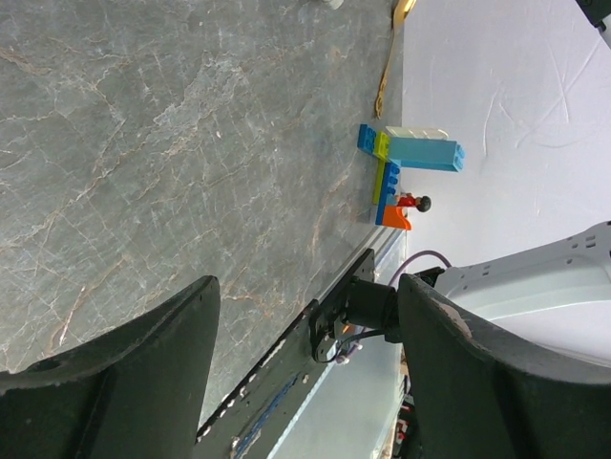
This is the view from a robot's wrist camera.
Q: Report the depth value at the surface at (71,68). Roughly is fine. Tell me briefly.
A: 21 centimeters, roughly.
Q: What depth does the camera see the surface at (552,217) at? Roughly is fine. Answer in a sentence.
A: The depth is 69 centimeters.
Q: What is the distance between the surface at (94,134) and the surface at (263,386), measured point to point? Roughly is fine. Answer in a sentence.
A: They're about 30 centimeters apart.
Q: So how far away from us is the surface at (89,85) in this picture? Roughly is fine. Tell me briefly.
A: Maybe 22 centimeters.
